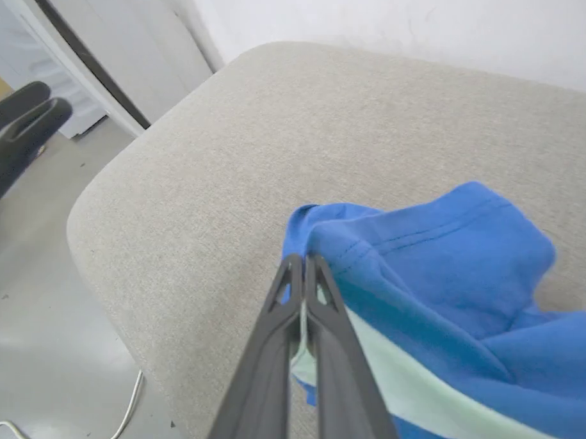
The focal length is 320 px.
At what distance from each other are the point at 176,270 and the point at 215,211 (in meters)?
0.071

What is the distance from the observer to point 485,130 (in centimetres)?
28.1

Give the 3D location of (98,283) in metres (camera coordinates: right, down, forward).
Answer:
(-0.227, 0.074, 0.373)

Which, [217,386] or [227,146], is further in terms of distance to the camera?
[227,146]

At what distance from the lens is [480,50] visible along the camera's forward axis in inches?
18.96

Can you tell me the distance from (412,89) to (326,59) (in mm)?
152

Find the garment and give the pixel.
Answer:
[441,282]

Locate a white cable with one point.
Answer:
(127,418)

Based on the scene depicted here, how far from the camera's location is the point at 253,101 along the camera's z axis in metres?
0.429

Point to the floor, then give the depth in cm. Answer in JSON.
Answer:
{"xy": [13, 340], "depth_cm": 98.7}

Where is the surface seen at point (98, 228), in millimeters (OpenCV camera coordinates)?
(-254, 11, 419)

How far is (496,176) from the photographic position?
250 millimetres

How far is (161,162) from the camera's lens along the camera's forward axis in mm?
427

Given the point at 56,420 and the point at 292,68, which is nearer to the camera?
the point at 292,68

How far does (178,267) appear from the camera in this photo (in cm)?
32.3

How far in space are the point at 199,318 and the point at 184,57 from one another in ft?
3.488

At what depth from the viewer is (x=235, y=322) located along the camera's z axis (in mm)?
269

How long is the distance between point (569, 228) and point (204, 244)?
0.998 ft

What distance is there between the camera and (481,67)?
499 millimetres

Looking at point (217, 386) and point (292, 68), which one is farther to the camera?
point (292, 68)
